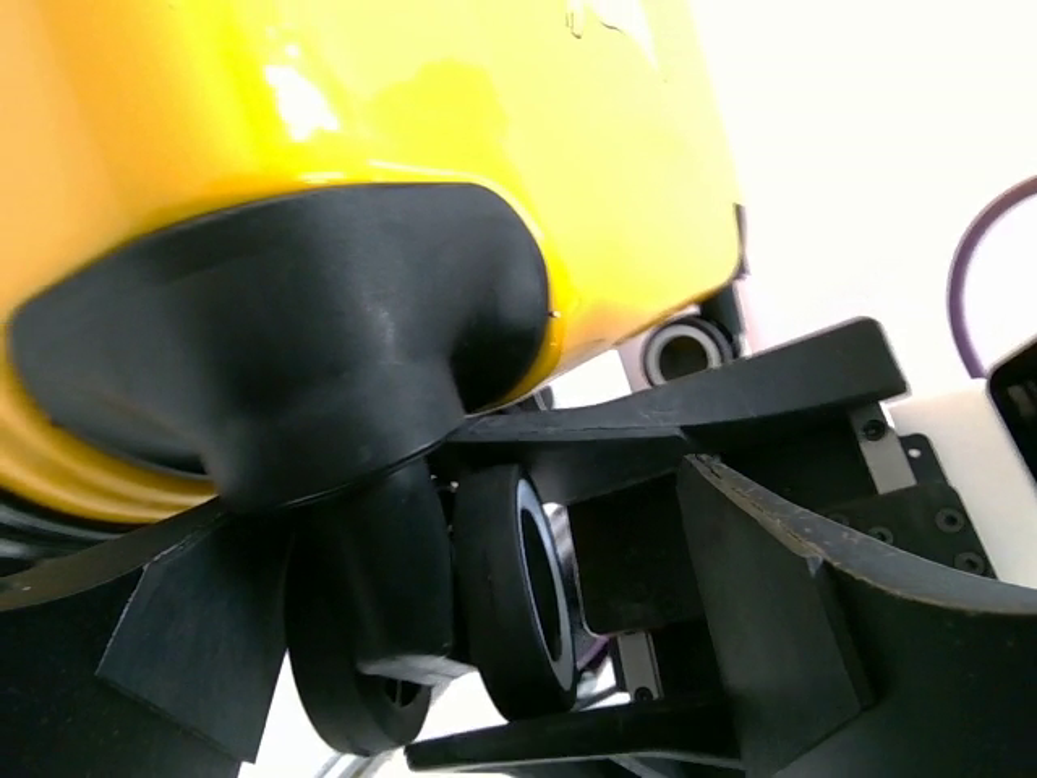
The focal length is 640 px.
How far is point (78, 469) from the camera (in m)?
0.121
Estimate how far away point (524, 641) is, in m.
0.116
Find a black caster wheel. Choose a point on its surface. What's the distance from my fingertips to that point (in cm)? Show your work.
Where the fingertips would meet: pixel (498, 467), depth ≈ 14.9 cm
Black caster wheel: pixel (506, 555), depth ≈ 12.2 cm
Forward = object depth - fingertip depth = 12.2 - 14.9 = -2.7 cm
Right of the fingertips ≈ 0.3 cm
Down from the fingertips ≈ 1.4 cm
Distance = √(forward² + right² + down²) = √((-2.7)² + 0.3² + 1.4²) = 3.1 cm
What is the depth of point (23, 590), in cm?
7.1
